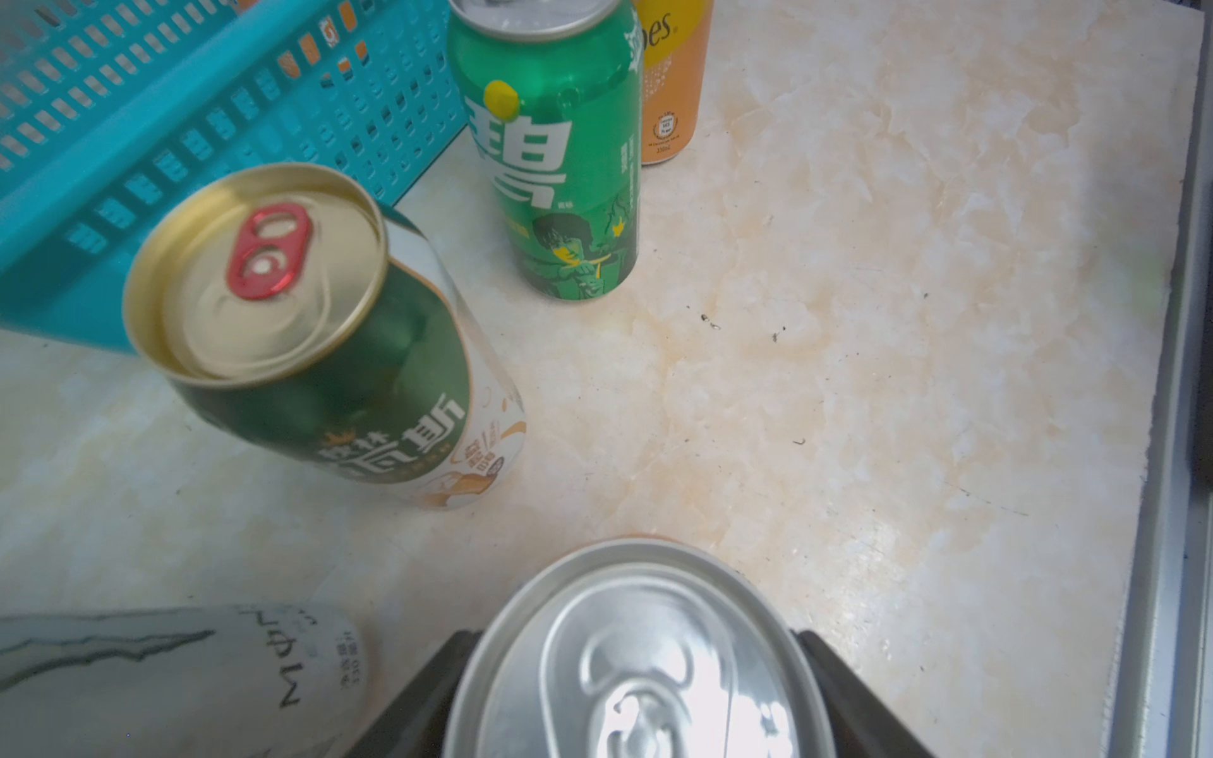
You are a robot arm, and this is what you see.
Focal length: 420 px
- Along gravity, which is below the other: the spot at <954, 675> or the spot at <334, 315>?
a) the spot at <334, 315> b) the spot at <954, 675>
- b
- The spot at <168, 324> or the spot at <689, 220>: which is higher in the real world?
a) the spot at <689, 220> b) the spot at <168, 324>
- b
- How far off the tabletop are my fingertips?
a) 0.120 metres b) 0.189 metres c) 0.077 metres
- c
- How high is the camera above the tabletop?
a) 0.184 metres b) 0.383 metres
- a
